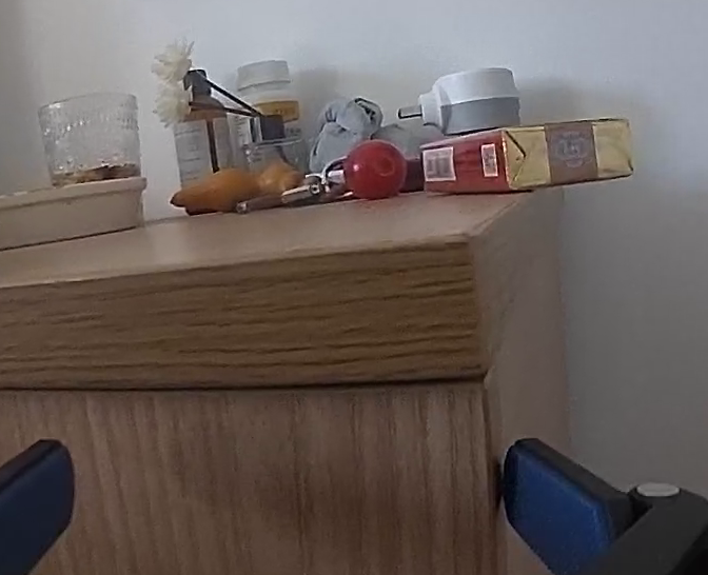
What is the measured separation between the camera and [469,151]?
0.924 ft

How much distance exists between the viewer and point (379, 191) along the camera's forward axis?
0.38 meters

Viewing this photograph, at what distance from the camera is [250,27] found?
2.018 ft

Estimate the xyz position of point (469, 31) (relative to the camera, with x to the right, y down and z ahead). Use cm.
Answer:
(9.0, -19.4, 57.2)

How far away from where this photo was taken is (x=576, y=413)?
23.62 inches

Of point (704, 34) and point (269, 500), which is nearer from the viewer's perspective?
point (269, 500)

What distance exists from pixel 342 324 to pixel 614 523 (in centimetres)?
6.3

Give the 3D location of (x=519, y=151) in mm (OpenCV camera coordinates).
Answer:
(56, -45, 256)

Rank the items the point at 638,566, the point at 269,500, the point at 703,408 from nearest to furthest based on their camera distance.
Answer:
the point at 638,566, the point at 269,500, the point at 703,408

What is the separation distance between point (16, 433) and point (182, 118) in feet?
1.38

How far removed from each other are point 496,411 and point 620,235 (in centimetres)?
46.2

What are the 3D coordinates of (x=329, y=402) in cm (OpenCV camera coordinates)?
(-0.5, 2.2, 15.1)

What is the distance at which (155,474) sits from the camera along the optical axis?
0.547ft

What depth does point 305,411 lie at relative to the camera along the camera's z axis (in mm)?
152

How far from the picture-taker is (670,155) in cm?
54.9

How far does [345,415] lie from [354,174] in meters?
0.24

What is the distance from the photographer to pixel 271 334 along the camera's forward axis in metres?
0.14

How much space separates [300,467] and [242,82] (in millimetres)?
463

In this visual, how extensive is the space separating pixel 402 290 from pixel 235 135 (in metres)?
0.47

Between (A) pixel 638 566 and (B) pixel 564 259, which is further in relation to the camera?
(B) pixel 564 259

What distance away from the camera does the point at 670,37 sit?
1.747 ft

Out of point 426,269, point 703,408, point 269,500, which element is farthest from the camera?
point 703,408

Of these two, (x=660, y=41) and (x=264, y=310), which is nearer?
(x=264, y=310)
